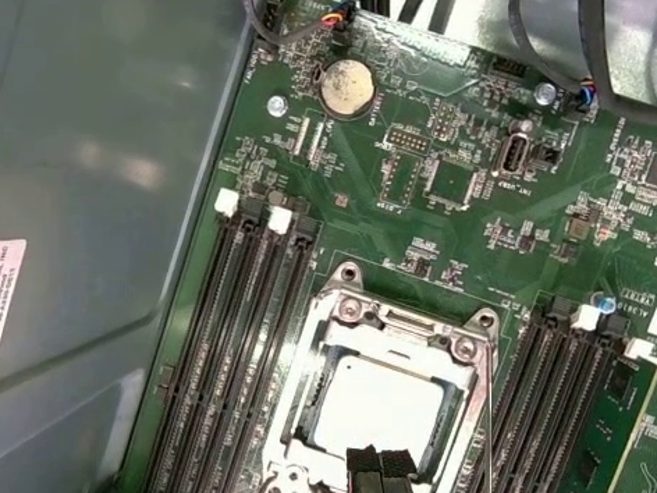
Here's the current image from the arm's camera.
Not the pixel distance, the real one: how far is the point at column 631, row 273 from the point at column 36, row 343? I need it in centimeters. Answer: 20.0 cm
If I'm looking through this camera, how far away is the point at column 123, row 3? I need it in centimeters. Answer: 12.4 cm
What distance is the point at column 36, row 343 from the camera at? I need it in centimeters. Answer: 13.5 cm
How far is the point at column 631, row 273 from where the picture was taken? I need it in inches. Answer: 8.1 in
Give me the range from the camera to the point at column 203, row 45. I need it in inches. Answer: 6.9 in
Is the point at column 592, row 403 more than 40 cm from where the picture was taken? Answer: Nope
